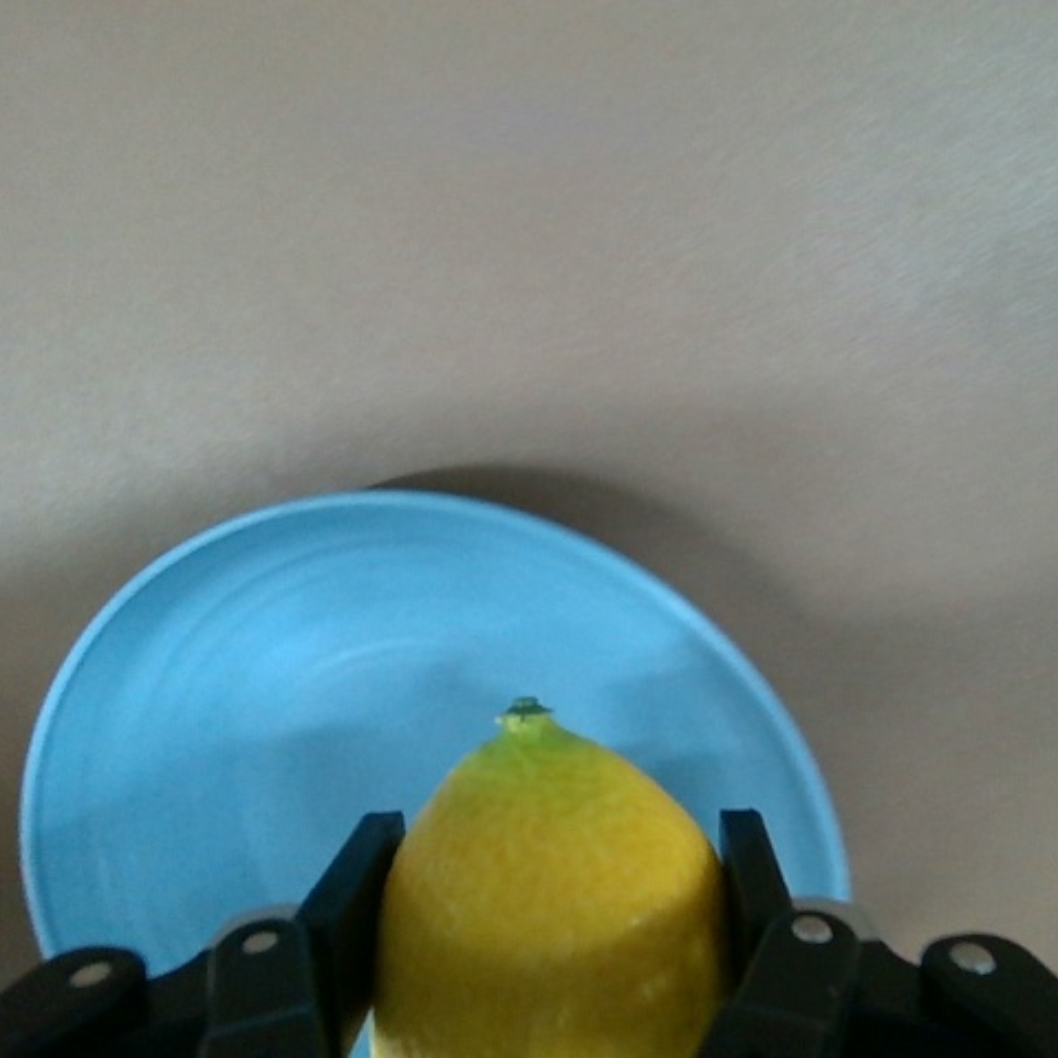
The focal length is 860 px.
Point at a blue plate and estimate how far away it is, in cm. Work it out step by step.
Pixel: (287, 682)
Endpoints: (28, 757), (758, 678)
Apparent span = sqrt((758 - 28)**2 + (757 - 678)**2) = 734 px
True span ~ 17.8 cm
Depth = focal length * true span / apparent span = 860 * 17.8 / 734 = 20.9 cm
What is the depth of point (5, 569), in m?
0.231
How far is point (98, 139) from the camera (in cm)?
20.4
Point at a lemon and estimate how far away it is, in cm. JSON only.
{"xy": [552, 924], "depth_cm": 11.3}
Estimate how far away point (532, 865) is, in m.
0.119
